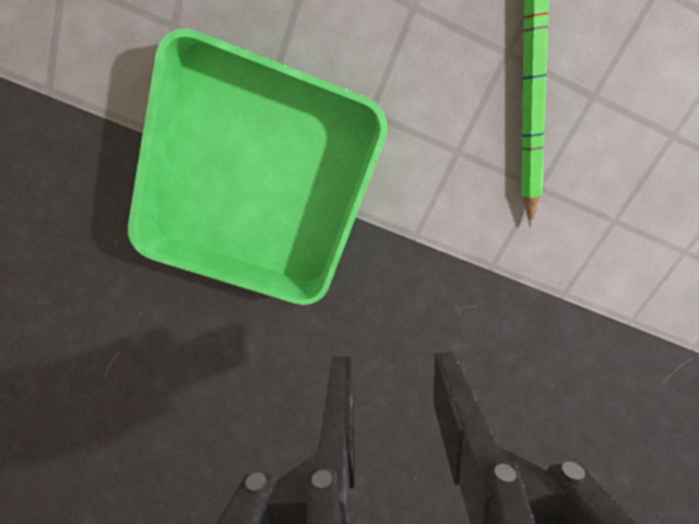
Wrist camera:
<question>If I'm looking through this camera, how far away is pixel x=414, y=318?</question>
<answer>22.6 cm.</answer>
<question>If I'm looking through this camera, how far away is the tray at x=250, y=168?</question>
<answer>19.0 cm.</answer>
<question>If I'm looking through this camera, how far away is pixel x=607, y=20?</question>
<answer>17.1 cm.</answer>
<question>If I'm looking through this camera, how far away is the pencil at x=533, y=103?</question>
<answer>17.5 cm.</answer>
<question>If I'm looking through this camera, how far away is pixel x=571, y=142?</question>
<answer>19.0 cm.</answer>
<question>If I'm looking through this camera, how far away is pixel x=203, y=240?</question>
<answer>20.3 cm.</answer>
